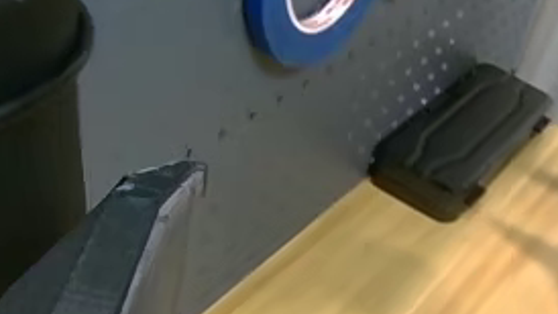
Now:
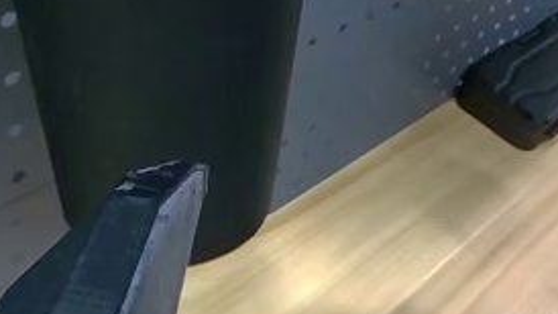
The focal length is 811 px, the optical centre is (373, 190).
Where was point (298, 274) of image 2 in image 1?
out of view
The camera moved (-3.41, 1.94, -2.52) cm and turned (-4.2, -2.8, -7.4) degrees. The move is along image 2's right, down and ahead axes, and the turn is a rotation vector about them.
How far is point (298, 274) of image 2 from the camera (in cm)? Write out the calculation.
Match in image 1: out of view, so can't triangulate
Depth by eye ≈ 50.2 cm
